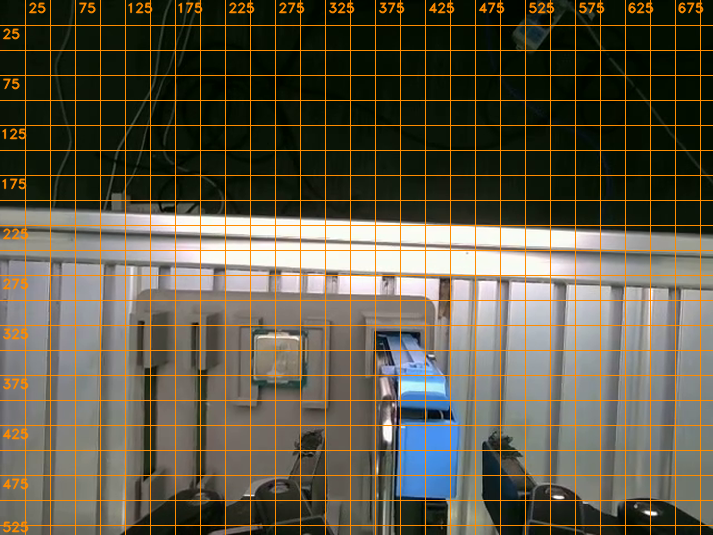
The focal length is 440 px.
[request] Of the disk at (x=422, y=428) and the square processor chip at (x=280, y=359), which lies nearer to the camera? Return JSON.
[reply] {"answer": "disk"}
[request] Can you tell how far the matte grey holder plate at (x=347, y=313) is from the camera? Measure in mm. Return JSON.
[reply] {"answer_mm": 302}
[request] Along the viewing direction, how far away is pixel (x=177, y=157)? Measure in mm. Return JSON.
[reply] {"answer_mm": 1160}
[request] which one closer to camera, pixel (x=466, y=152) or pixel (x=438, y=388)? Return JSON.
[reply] {"answer": "pixel (x=438, y=388)"}
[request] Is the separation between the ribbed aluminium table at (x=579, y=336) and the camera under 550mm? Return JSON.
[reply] {"answer": true}
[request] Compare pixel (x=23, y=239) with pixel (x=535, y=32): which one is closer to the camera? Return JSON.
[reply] {"answer": "pixel (x=23, y=239)"}
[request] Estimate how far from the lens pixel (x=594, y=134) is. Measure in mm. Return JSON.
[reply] {"answer_mm": 1122}
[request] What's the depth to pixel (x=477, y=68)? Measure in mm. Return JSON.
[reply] {"answer_mm": 1125}
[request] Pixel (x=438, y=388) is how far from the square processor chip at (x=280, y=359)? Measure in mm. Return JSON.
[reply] {"answer_mm": 162}
